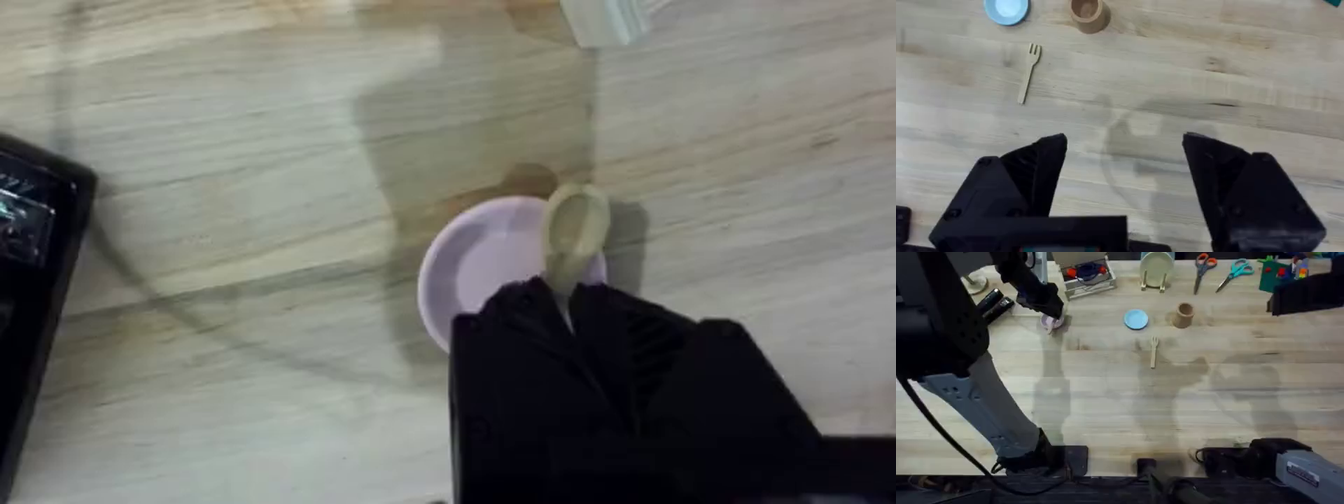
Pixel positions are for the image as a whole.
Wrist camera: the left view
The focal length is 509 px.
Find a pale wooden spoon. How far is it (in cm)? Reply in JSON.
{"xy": [573, 240], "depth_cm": 20.3}
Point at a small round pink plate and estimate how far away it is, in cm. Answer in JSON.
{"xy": [469, 273], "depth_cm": 21.2}
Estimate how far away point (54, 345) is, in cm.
21.9
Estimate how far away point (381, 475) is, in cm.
25.9
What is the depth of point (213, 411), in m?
0.237
